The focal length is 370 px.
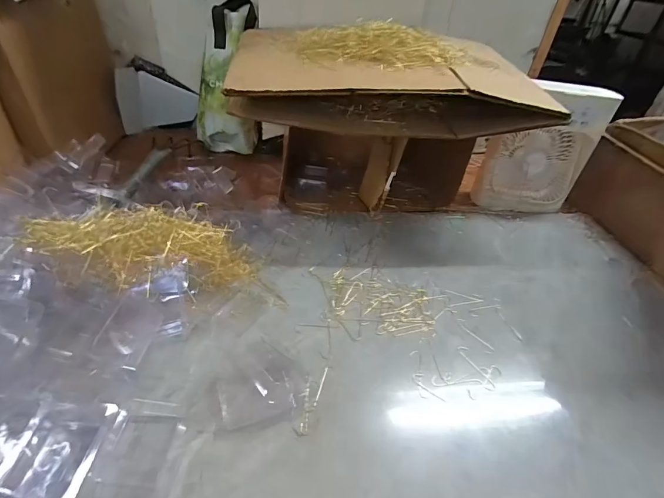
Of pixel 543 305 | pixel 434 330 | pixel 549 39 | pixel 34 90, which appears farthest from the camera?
pixel 549 39

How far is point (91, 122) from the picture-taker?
0.79 meters

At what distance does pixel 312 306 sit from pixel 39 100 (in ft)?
1.95

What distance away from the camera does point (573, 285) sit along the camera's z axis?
615 millimetres

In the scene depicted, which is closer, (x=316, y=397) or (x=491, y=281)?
(x=316, y=397)

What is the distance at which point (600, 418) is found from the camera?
43.0 cm

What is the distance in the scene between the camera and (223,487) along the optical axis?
0.34 meters

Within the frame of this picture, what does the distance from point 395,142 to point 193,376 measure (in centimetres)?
49.2

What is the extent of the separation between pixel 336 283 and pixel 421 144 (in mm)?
484

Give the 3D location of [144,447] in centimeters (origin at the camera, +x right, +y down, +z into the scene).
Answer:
(-18.5, 19.6, 36.2)

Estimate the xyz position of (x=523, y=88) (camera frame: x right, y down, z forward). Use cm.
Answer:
(31.0, -26.1, 59.5)

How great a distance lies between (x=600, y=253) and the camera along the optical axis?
2.345ft

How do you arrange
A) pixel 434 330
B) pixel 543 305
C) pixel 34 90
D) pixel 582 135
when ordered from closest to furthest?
pixel 434 330
pixel 543 305
pixel 34 90
pixel 582 135

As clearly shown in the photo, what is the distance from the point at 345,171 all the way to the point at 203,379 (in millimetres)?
569

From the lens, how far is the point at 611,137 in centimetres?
75.0

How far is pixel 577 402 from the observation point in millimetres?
445

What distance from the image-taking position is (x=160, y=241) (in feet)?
1.49

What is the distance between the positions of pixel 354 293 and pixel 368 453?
0.729 feet

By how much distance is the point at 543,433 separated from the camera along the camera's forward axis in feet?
1.36

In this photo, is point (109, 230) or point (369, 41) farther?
point (369, 41)

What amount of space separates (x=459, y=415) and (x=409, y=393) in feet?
0.20

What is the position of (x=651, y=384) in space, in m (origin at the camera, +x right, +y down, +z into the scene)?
(0.428, 0.181, 0.491)
